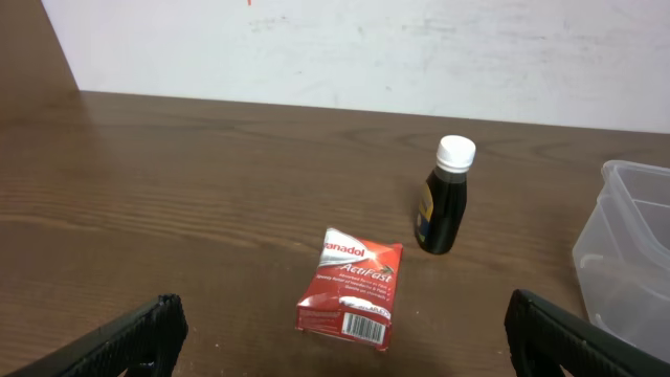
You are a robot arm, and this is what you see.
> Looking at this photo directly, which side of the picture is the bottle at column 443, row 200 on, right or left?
right
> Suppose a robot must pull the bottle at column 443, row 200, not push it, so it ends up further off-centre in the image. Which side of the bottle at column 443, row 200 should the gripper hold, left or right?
right
